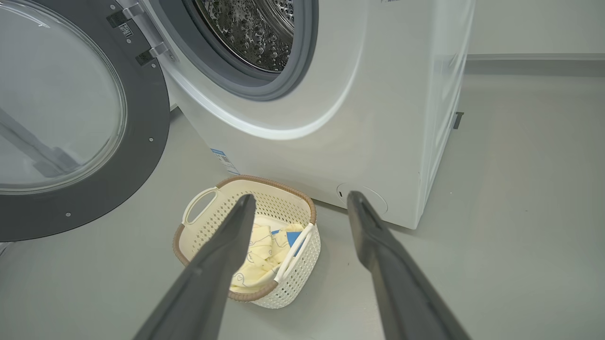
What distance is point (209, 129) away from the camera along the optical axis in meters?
0.596

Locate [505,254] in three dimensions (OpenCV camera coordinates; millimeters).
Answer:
(364, 153, 406)

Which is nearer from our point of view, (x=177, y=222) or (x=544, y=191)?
(x=544, y=191)

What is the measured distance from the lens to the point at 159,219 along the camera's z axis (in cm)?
74.2

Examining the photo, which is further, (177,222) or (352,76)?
(177,222)

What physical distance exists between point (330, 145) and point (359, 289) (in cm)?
27.6

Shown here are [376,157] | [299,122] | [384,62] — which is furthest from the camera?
[299,122]

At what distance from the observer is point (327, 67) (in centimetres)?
30.7

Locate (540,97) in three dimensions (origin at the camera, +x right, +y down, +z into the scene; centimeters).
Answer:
(67.4, -19.9, 63.2)

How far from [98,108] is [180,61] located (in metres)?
0.171

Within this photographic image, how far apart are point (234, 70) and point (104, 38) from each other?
0.213 m

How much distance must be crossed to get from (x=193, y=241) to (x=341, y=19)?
19.10 inches

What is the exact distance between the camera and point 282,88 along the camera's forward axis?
14.88 inches

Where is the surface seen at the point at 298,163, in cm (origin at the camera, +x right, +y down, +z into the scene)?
(-0.6, -1.1, 49.0)

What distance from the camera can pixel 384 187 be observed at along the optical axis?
0.402 metres

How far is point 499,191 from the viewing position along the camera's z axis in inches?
19.16

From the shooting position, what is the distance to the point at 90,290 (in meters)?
0.624

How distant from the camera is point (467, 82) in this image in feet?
2.495

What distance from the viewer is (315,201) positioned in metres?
0.604

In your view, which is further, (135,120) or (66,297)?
(66,297)

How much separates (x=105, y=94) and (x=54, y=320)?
0.653 metres

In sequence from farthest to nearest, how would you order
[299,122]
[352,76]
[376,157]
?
[299,122], [376,157], [352,76]

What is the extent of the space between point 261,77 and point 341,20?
20.6 centimetres
